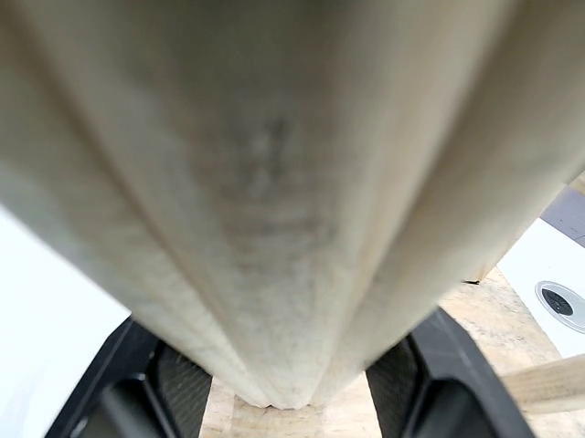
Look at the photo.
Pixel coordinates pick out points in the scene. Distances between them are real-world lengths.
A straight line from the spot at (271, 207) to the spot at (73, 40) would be 3.0 cm long.
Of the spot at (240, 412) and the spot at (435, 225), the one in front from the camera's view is the spot at (435, 225).
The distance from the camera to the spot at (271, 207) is 4.0 cm.
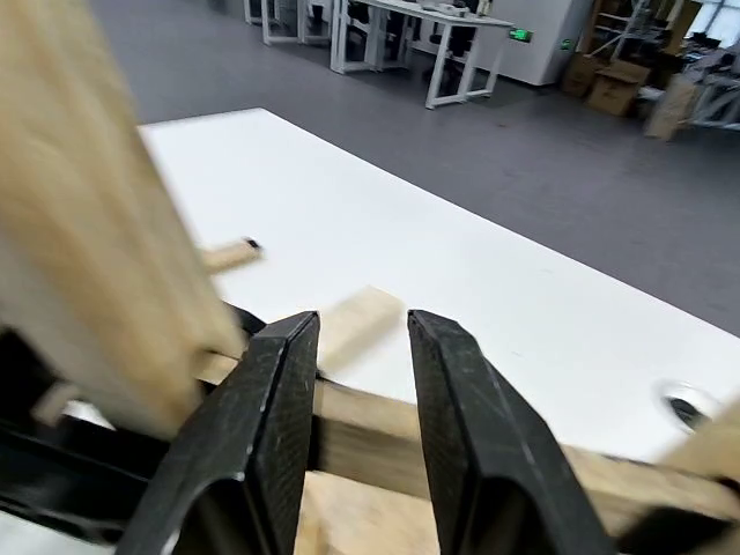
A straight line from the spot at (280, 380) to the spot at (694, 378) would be 37.3 cm long.
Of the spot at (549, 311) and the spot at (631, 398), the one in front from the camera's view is the spot at (631, 398).
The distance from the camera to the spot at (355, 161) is 52.8 cm.
